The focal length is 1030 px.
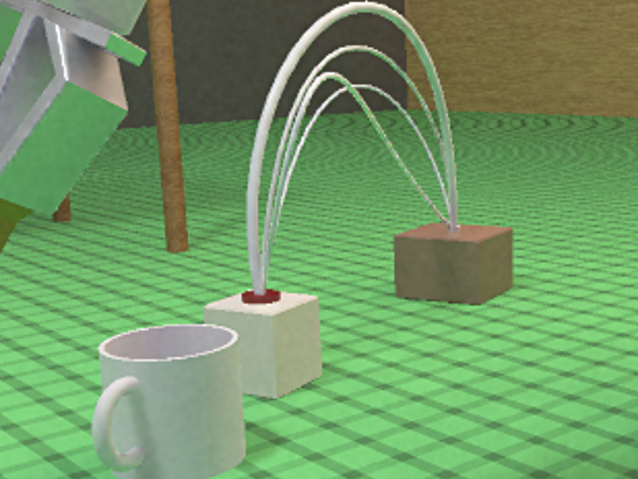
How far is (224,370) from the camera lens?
617 mm

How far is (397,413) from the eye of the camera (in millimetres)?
706

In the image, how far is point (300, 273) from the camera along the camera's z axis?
119.4cm

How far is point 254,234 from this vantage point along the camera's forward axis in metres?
0.77

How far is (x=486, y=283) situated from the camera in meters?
1.00

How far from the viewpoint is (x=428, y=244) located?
101.5cm

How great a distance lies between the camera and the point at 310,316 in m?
0.78

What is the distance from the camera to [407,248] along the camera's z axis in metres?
1.03
